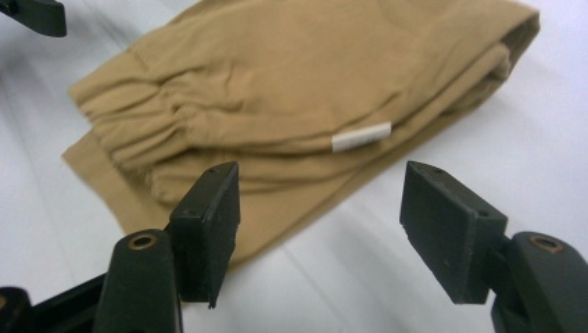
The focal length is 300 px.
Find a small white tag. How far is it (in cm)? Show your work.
Position in the image: (361, 136)
Endpoints: (332, 144), (389, 130)
Span in the image = √((389 - 332)² + (144 - 130)²) = 59 px
Real span ≈ 2.8 cm
Distance from the camera = focal length · real span / span in the image = 300 · 2.8 / 59 = 14.2 cm
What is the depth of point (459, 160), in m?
0.154
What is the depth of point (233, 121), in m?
0.151
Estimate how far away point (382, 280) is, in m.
0.130
